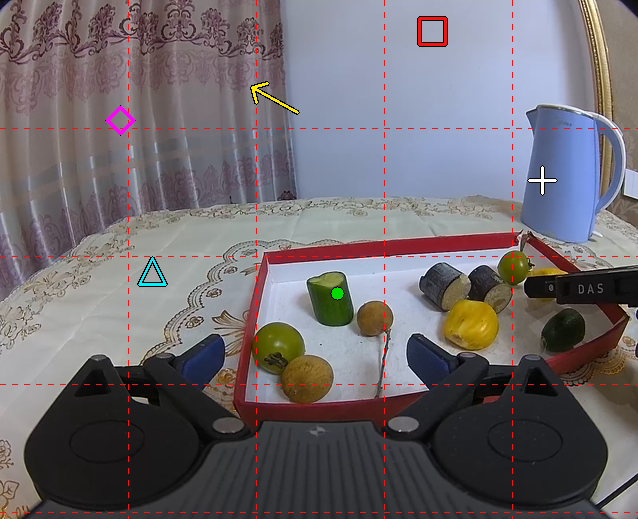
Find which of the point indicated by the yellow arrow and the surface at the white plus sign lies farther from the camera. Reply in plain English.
Of the point indicated by the yellow arrow and the surface at the white plus sign, the one with the larger depth is the point indicated by the yellow arrow.
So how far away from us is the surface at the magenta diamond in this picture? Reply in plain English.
Along the camera's viewing axis, the surface at the magenta diamond is 0.638 meters out.
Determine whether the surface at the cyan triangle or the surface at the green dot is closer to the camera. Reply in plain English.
Between the surface at the cyan triangle and the surface at the green dot, the one more in the foreground is the surface at the green dot.
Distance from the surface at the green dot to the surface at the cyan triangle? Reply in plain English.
Measured point to point, the surface at the cyan triangle and the surface at the green dot are 0.265 meters apart.
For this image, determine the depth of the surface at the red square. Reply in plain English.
Measured from the camera, the surface at the red square is 0.800 meters away.
